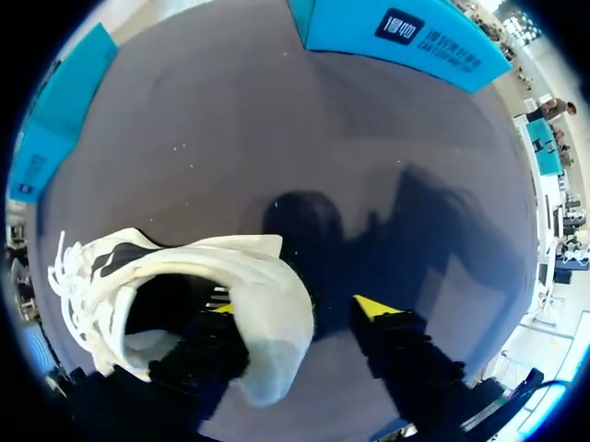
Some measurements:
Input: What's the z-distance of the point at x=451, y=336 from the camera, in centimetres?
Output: around 19.1 cm
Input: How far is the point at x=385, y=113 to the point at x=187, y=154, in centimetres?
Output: around 21.5 cm
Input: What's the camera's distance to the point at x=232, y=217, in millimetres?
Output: around 158 mm
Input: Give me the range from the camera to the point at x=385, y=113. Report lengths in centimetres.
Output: around 18.2 cm
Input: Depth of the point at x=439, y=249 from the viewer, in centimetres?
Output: around 18.8 cm
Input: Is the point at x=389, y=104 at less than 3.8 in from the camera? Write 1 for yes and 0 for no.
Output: 0
